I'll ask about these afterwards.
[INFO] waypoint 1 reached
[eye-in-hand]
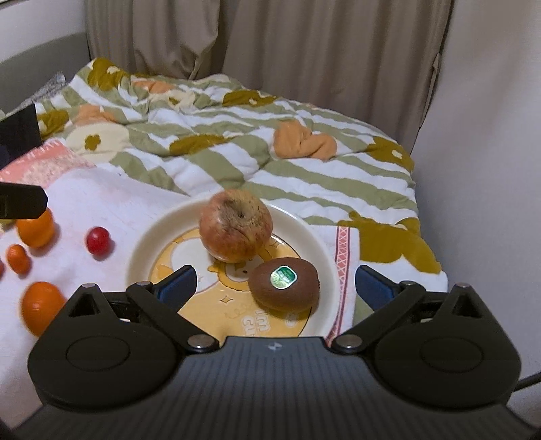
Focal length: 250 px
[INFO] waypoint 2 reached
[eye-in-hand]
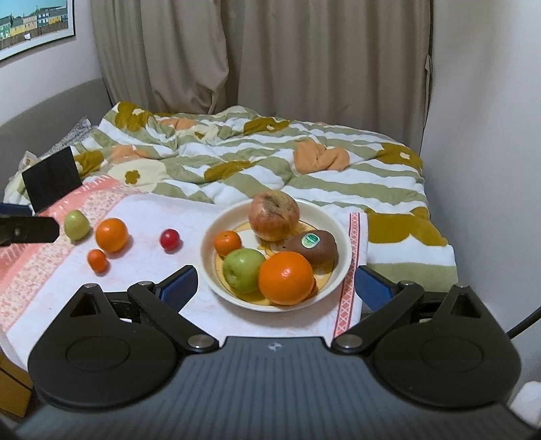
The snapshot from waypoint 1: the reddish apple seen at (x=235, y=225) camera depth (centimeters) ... 21.8
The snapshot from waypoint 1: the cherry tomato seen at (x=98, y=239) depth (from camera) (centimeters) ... 22.6
